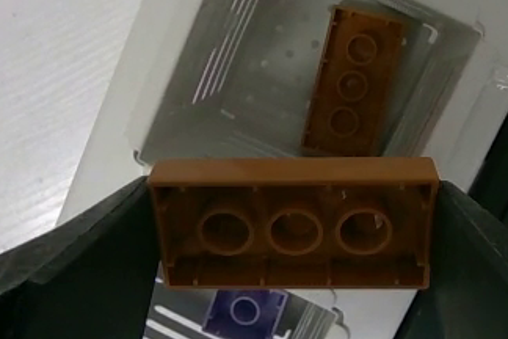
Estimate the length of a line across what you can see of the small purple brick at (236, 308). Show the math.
Physical size ≈ 3.1 cm
Endpoints: (213, 299), (277, 326)
Apparent size = √((277 − 213)² + (326 − 299)²) = 69 px
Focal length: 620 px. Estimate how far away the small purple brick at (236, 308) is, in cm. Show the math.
Distance = focal length × physical size ÷ apparent size = 620 × 3.1 ÷ 69 = 27.9 cm
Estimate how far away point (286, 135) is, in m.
0.284
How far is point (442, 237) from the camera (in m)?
0.126
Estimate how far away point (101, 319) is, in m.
0.105
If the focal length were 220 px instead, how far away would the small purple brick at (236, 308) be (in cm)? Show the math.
Distance = focal length × physical size ÷ apparent size = 220 × 3.1 ÷ 69 = 9.9 cm
